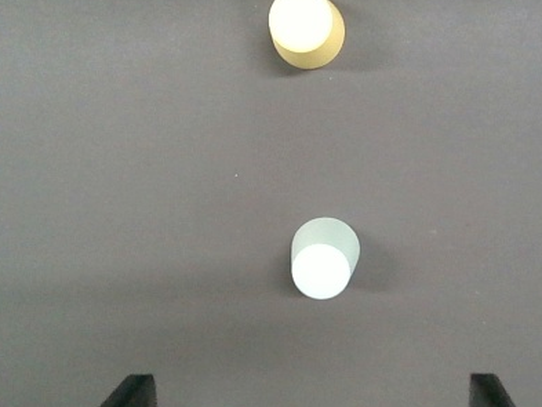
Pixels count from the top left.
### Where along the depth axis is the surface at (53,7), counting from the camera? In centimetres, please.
59.6 centimetres

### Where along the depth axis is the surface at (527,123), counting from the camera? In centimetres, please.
53.7 centimetres

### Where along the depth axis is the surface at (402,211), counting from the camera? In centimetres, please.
57.6 centimetres

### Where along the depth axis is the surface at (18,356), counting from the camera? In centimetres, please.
68.1 centimetres

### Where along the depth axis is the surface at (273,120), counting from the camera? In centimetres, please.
58.0 centimetres

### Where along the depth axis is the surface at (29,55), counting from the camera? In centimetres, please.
61.0 centimetres

